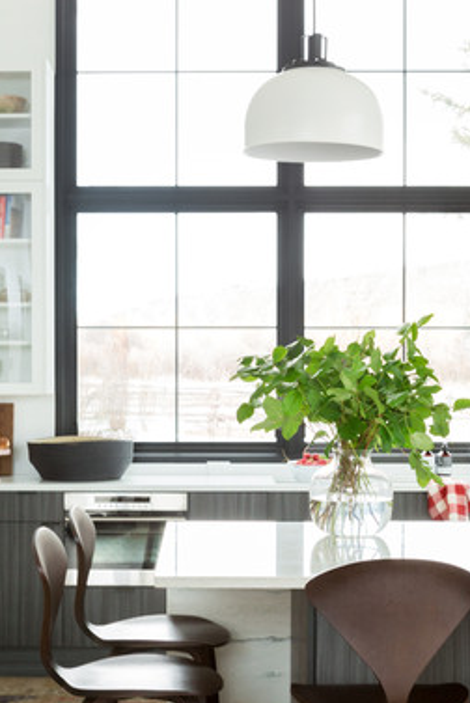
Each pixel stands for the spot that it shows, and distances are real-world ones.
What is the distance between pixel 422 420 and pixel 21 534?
2470 millimetres

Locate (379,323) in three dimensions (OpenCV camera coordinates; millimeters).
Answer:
(676, -130, 6042)

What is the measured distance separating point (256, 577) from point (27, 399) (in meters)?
3.30

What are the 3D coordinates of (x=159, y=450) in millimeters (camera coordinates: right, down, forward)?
(-353, 462, 5942)

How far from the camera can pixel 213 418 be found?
5984 mm

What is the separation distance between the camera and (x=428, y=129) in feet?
19.9

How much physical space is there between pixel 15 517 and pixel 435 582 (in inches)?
121

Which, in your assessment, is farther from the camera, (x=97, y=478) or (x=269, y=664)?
(x=97, y=478)

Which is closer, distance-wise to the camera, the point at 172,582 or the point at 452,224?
the point at 172,582

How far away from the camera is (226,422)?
236 inches

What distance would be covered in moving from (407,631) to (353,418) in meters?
0.86

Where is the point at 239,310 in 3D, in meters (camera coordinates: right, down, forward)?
(0.02, -0.19, 6.03)

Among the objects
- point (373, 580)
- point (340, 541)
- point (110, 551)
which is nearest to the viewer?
point (373, 580)

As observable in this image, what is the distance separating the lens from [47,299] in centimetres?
555

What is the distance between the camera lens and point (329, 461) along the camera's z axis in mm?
3423

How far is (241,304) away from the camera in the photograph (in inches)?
238

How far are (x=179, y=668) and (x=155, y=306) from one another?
321 centimetres

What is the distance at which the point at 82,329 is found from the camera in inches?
236

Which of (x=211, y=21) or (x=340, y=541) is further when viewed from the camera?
(x=211, y=21)

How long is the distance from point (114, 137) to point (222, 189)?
57 cm

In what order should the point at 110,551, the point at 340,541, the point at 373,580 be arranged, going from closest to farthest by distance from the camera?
the point at 373,580, the point at 340,541, the point at 110,551

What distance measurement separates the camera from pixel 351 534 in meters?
3.37

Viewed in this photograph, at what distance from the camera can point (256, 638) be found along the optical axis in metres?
3.54
